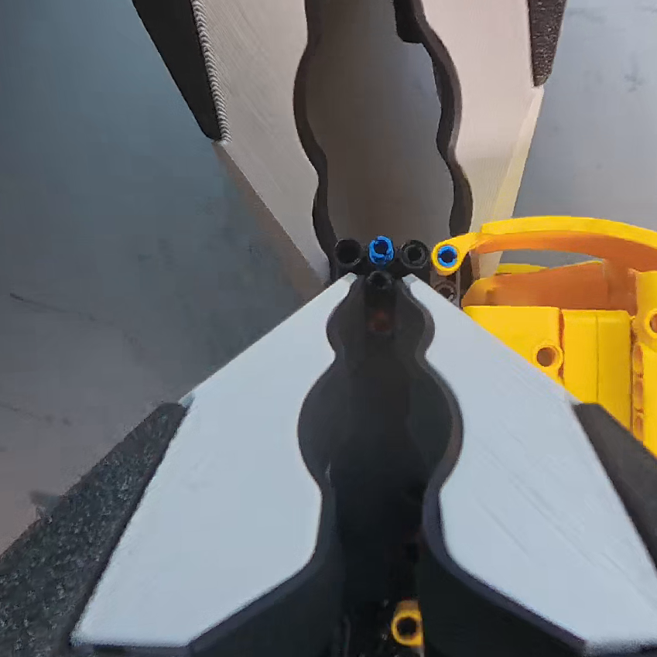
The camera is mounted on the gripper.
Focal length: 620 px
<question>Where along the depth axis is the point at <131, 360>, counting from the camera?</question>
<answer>That's 22.7 cm.</answer>
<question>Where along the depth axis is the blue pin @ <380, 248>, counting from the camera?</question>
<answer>That's 15.4 cm.</answer>
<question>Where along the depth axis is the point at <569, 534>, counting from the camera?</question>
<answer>That's 7.1 cm.</answer>
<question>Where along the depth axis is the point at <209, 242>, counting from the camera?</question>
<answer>That's 22.9 cm.</answer>
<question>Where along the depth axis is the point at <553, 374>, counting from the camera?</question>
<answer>That's 14.3 cm.</answer>
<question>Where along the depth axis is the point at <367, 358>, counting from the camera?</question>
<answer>That's 15.2 cm.</answer>
